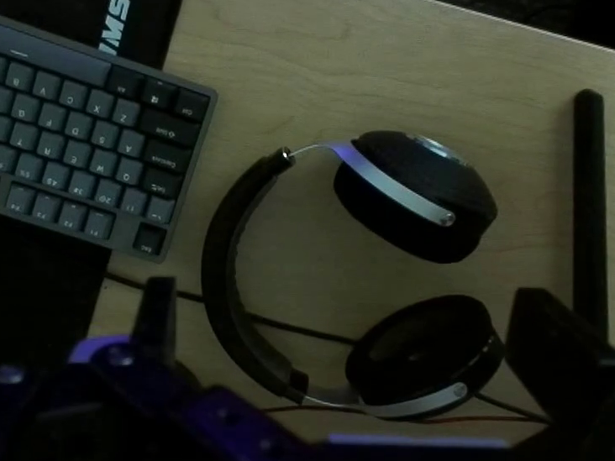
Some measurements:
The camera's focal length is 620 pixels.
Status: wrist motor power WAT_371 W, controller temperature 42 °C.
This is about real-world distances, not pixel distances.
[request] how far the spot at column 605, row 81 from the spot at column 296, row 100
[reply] 228 mm.
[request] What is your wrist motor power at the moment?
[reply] My wrist motor power is WAT_371 W.
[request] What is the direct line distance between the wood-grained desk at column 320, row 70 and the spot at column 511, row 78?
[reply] 140 mm.
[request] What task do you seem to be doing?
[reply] Possibly reaching for the headphones
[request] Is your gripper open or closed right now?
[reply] My gripper is open, with its jaws spread wide apart.
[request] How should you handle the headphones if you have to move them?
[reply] I should grip them gently by the padded headband and avoid snagging or pulling on the cable.
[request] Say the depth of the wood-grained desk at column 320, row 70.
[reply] 454 mm.
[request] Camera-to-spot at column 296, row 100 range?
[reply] 456 mm.
